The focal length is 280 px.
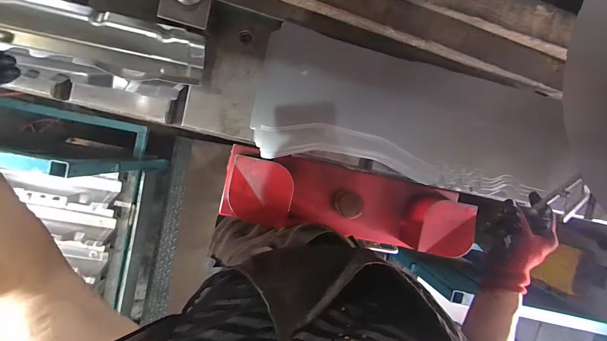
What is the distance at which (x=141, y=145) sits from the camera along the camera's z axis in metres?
1.07

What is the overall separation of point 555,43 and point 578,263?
117.9cm

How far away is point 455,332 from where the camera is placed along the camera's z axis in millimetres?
265

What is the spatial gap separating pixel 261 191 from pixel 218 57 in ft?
0.92

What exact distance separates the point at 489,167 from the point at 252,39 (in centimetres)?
69.9

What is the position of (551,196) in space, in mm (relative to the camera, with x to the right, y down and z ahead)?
(413, 44, 463)

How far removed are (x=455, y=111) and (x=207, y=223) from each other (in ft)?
3.34

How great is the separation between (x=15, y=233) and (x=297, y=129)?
39.2cm

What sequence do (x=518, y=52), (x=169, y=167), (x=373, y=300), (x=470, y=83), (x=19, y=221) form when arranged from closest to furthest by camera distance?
(x=373, y=300) < (x=19, y=221) < (x=518, y=52) < (x=470, y=83) < (x=169, y=167)

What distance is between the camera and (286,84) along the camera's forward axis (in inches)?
19.71

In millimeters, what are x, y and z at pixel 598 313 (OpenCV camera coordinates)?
(1217, 591, 1147)

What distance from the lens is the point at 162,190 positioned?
143.6cm

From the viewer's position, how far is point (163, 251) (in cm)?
142.3

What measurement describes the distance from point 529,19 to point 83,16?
0.75 metres

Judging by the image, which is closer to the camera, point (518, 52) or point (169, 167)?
point (518, 52)

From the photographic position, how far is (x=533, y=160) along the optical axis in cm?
67.2

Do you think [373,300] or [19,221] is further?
[19,221]

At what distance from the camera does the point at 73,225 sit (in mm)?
985

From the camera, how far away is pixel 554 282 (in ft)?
4.21

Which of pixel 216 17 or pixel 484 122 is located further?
pixel 484 122

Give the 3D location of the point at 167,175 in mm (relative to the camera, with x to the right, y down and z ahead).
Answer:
(-722, 25, 1478)

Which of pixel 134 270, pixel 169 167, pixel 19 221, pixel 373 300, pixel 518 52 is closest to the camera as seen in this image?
pixel 373 300

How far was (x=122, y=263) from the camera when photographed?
1.07m
